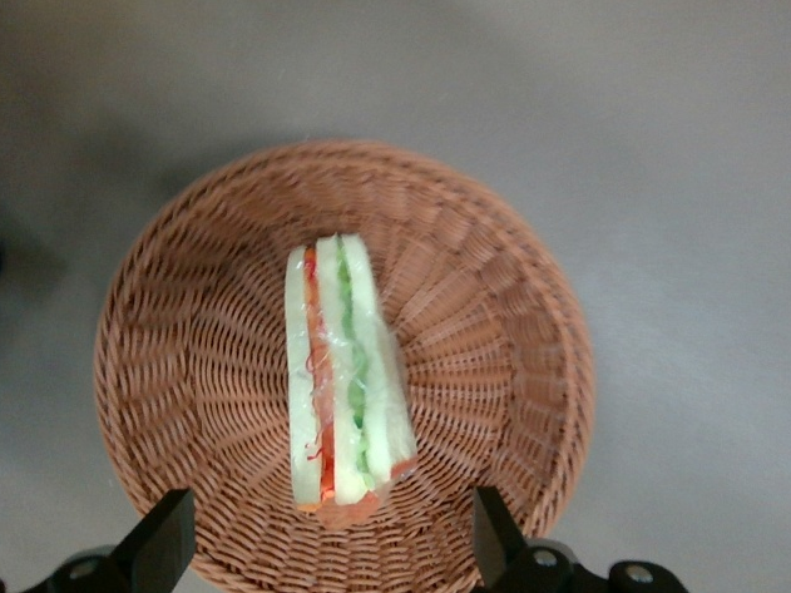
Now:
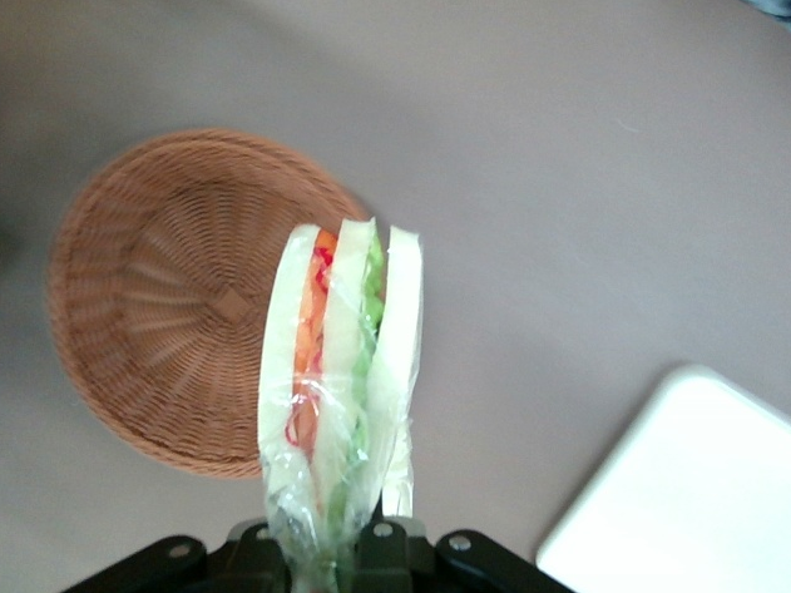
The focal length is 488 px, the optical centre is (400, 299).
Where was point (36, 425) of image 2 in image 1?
[54, 508]
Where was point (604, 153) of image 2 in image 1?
out of view
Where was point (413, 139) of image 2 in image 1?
[625, 180]
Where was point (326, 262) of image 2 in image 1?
moved
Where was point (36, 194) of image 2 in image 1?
[93, 202]
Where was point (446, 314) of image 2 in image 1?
[636, 422]
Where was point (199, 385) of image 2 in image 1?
[284, 484]
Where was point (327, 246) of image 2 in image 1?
moved
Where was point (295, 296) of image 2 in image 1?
moved
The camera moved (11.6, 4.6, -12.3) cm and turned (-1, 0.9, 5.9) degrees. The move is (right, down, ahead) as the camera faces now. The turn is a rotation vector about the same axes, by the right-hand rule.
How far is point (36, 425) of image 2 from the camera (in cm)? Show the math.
Match in image 1: (54, 508)
Lens distortion: small
Corrected for the turn = (54, 508) rotated by (1, -0.9, -5.9) degrees = (68, 535)
Disparity in y = 535 − 425 = 110 px
Pixels from centre = 535 − 299 = 236 px
Depth = (focal length × move down − pixels from centre × move ahead) ÷ disparity = (488 × 4.6 − 236 × (-12.3)) ÷ 110 = (2244.8 − (-2902.8)) ÷ 110 = 5147.6 ÷ 110 = 46.8 cm
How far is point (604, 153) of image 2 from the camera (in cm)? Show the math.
Match in image 1: out of view, so can't triangulate
Depth by eye ≈ 42.0 cm
